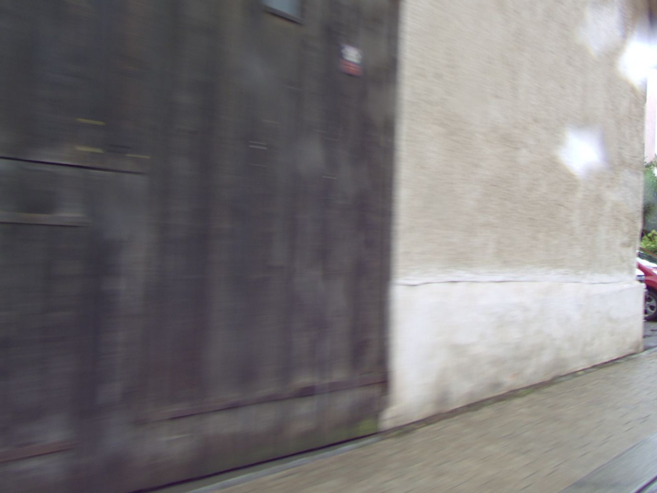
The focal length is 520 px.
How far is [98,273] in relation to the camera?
9.54 ft

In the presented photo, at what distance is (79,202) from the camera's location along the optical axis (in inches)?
112

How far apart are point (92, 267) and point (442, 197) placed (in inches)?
107

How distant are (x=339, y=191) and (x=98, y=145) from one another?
156cm

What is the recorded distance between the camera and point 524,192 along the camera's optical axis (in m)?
5.00

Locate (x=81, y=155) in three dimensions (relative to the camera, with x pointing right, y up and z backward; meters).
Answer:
(-1.26, 0.45, -2.83)

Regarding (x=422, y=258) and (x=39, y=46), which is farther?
(x=422, y=258)

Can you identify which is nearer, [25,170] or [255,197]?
[25,170]

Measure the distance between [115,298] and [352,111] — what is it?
1.99 metres

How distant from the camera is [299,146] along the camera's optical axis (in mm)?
3530

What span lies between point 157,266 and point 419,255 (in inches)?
81.3

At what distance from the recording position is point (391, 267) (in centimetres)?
403

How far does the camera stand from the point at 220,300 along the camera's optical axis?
3271 millimetres

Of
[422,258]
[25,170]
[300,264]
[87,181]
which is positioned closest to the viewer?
[25,170]

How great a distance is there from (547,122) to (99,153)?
4.27 meters

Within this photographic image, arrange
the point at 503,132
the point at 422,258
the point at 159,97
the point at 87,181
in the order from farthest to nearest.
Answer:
the point at 503,132 > the point at 422,258 > the point at 159,97 > the point at 87,181

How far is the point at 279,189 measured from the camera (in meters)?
3.48

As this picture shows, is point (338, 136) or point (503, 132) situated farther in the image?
point (503, 132)

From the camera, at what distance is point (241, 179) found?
333 centimetres

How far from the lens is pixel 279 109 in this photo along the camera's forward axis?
3431mm

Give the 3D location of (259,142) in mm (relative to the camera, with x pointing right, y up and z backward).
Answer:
(-424, 626, -3324)

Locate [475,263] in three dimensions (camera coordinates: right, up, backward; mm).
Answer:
(1343, -143, -4630)

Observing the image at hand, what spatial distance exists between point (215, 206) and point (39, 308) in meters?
1.04
